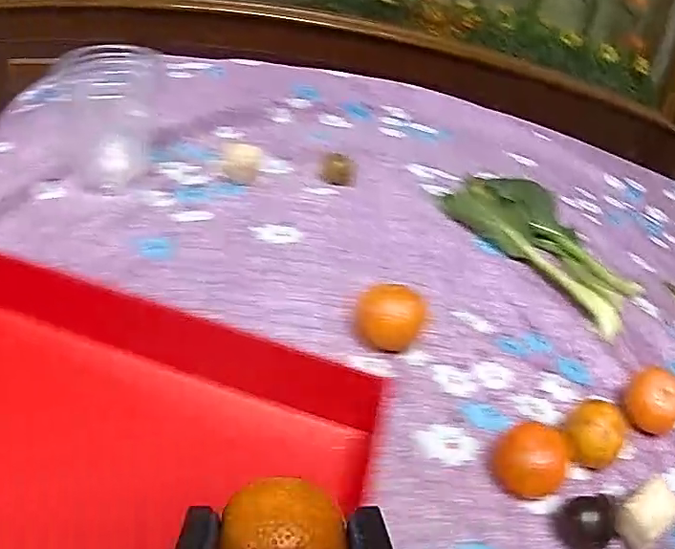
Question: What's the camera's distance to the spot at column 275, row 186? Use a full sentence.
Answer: Along the camera's viewing axis, the spot at column 275, row 186 is 41.5 centimetres out.

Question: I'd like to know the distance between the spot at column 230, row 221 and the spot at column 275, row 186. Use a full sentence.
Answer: The estimated distance from the spot at column 275, row 186 to the spot at column 230, row 221 is 6.4 centimetres.

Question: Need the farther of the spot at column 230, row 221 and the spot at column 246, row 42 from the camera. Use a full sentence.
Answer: Between the spot at column 230, row 221 and the spot at column 246, row 42, the greater distance from the camera belongs to the spot at column 246, row 42.

